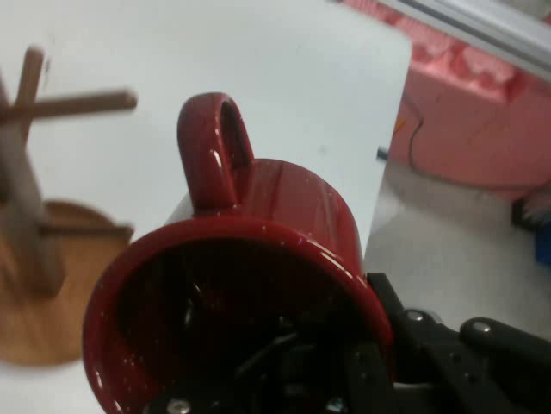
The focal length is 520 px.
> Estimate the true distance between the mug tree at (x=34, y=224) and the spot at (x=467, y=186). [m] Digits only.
1.331
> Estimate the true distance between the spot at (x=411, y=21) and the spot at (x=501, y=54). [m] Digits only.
0.206
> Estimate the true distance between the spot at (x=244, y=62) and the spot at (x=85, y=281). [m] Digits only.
0.323
